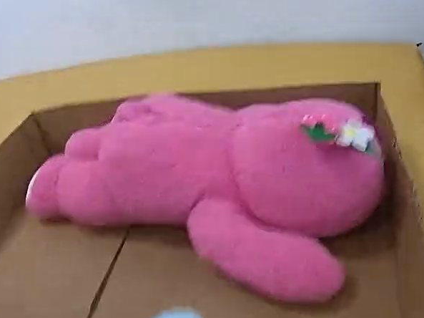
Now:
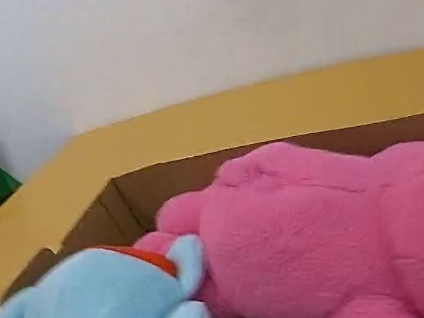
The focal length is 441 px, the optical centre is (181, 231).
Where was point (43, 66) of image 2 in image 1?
out of view
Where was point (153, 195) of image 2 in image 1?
[63, 128]
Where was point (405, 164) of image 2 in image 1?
[253, 115]
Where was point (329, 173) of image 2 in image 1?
[198, 116]
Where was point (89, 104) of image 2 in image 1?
[10, 54]
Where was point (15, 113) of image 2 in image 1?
out of view
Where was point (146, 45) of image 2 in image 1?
[71, 7]
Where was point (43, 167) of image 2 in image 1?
out of view
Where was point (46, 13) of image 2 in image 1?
out of view
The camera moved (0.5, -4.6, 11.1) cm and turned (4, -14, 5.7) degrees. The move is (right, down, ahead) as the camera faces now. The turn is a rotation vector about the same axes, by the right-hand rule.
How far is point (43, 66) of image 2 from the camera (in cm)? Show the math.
Same point in image 1: out of view, so can't triangulate
Depth ~ 102.7 cm
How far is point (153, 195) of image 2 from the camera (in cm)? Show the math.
Same point in image 1: (63, 128)
Lens distortion: too large to triangulate
Depth ~ 47.3 cm
